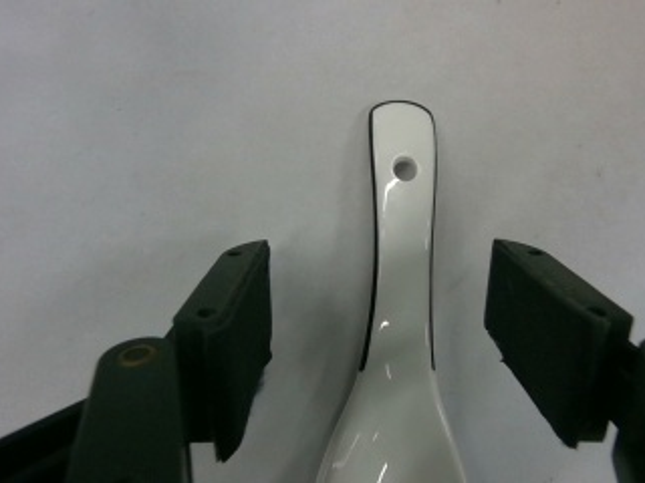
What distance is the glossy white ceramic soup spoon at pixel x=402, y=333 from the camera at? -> 11.4 centimeters
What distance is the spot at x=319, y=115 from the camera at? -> 11.7 centimeters
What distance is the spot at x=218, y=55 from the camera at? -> 11.5 centimeters
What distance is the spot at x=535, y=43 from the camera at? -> 12.0 centimeters
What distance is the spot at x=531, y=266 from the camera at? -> 8.1 centimeters
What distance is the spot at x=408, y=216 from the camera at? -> 11.5 centimeters
